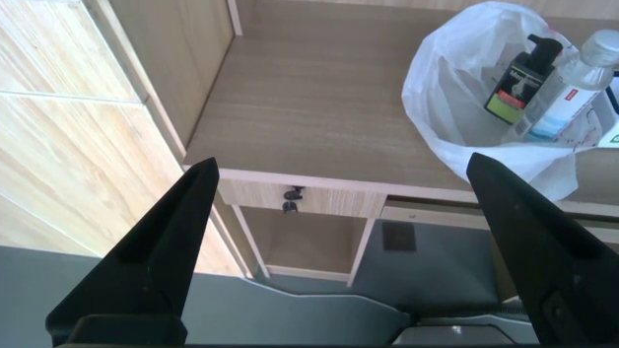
From the lens, the bag seen at (440, 86) is about 544 mm away.
The spot at (18, 171) is more remote from the camera than the spot at (311, 161) by 114 mm.
Measured from the camera, the lock seen at (290, 205) is 513 mm away.
The range from the camera to the spot at (26, 195) is 680 mm.
From the viewpoint of this photo, the spot at (104, 212) is 693 mm away.
